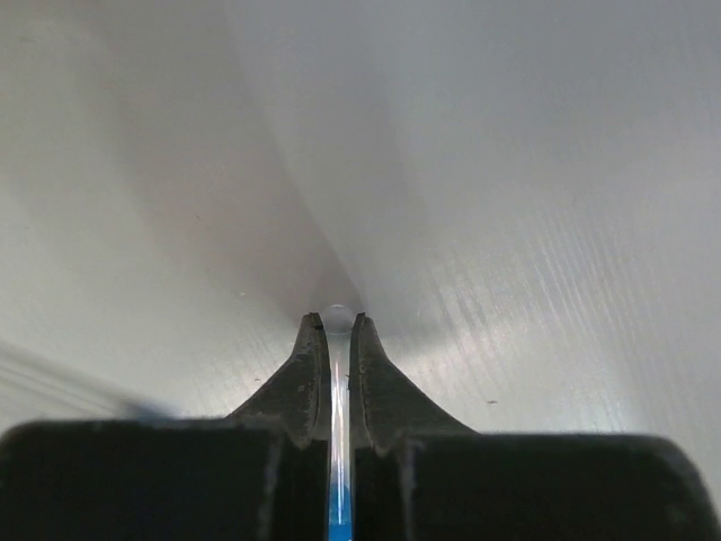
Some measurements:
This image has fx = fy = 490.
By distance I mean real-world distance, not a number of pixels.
Query: How far would I have to move to get from pixel [130, 275] to pixel [197, 116] in a straight line? No need to be exact.
Result: The direct distance between pixel [130, 275] and pixel [197, 116] works out to 5 cm.
Query: Next, the distance between pixel [277, 221] and pixel [199, 203]. No need to be exact.
Result: A straight line from pixel [277, 221] to pixel [199, 203] would be 2 cm long.
Query: What is the distance between pixel [99, 331] and pixel [604, 55], measured point to point? No need to be exact.
Result: The distance separating pixel [99, 331] and pixel [604, 55] is roughly 17 cm.
Query: does the camera sit more than 30 cm from pixel [130, 275]
Result: no
Query: In this image, which is closer: pixel [99, 331] or pixel [197, 116]?
Result: Of pixel [99, 331] and pixel [197, 116], the shallower in depth is pixel [197, 116].
Query: what depth is pixel [199, 203] at
No need to be exact.
Result: Relative to the camera, pixel [199, 203] sits at a depth of 14 cm.
Query: In this picture, how far from the camera is pixel [277, 221]? No need to be exact.
Result: Measured from the camera, pixel [277, 221] is 14 cm away.
